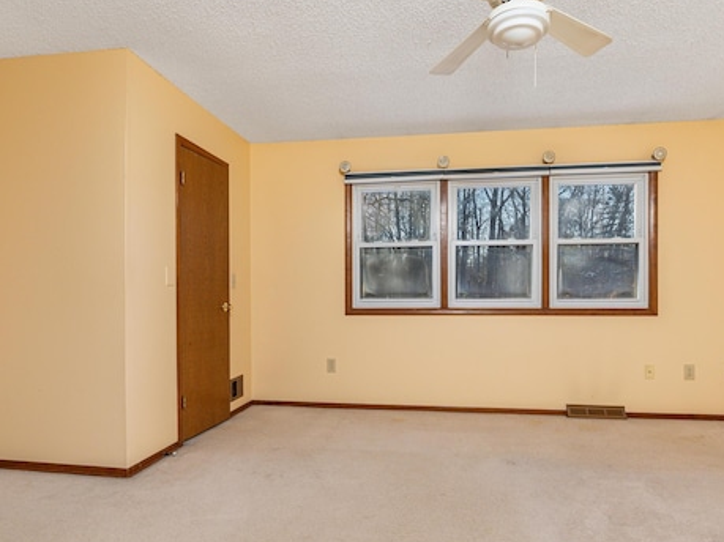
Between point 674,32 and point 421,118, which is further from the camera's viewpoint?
point 421,118

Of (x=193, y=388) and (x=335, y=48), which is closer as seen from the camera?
(x=335, y=48)

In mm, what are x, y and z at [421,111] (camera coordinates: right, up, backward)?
(478, 1247, -3464)

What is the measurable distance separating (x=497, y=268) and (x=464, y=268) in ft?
0.95

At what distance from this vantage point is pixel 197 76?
2.95 metres

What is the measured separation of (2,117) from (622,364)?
4741 millimetres

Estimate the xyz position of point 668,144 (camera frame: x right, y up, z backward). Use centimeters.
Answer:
(255, 105, -358)

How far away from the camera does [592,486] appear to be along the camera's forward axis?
229 cm

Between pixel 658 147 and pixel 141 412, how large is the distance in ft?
14.2

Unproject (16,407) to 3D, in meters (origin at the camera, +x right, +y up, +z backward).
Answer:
(-2.07, -0.83, -2.67)

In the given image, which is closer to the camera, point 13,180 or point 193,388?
point 13,180

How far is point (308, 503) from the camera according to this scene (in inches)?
85.1

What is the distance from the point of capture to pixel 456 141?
392 cm

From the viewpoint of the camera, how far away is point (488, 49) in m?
2.57

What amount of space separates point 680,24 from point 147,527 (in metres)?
3.63

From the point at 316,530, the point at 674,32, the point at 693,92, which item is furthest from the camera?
the point at 693,92

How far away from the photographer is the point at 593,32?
6.11 feet

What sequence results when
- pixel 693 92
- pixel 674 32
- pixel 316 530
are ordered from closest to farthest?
pixel 316 530 < pixel 674 32 < pixel 693 92

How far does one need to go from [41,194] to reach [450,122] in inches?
115

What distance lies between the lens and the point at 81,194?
8.68 ft

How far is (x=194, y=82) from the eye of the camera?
3.04 metres

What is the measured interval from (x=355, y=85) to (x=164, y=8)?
1230 mm

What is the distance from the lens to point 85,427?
2585 mm
